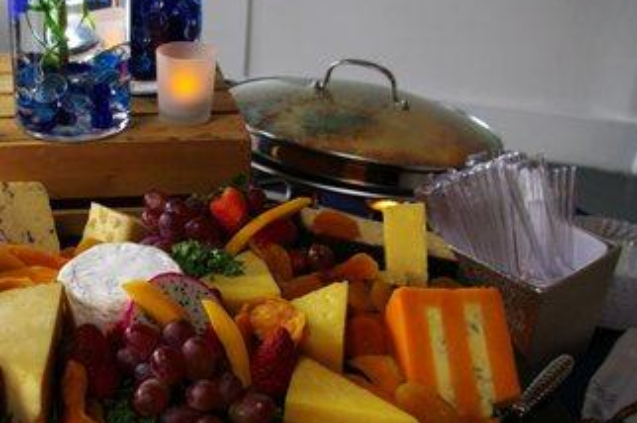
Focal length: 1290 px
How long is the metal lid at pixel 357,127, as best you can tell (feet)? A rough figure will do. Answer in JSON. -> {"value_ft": 1}
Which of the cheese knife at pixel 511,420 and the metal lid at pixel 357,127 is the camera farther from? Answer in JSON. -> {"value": "metal lid"}
